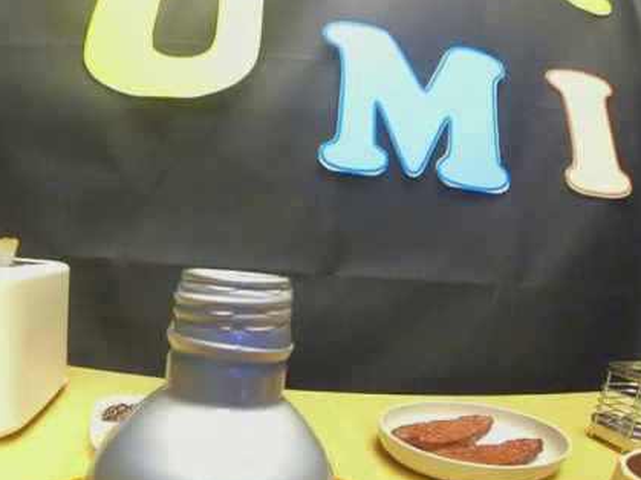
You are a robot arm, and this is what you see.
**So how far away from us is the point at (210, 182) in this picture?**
66.8 centimetres

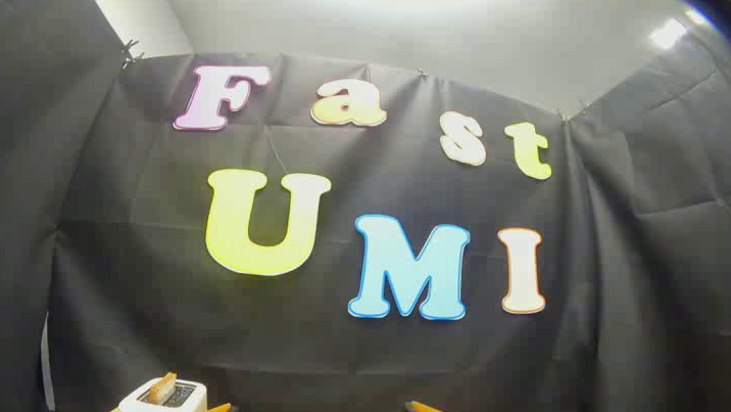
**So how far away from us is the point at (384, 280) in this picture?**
80.5 centimetres

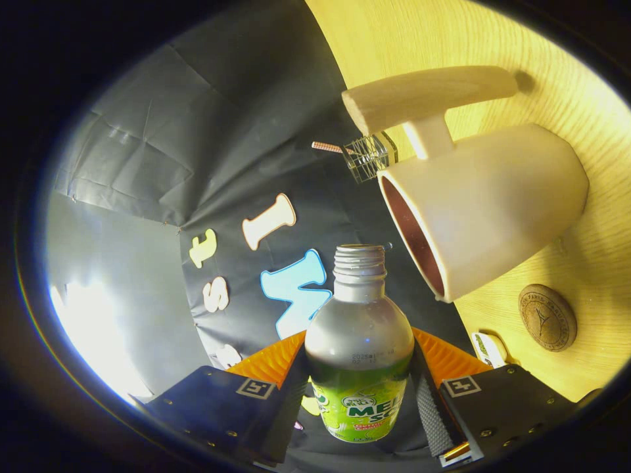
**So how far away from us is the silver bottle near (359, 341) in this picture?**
8.9 centimetres

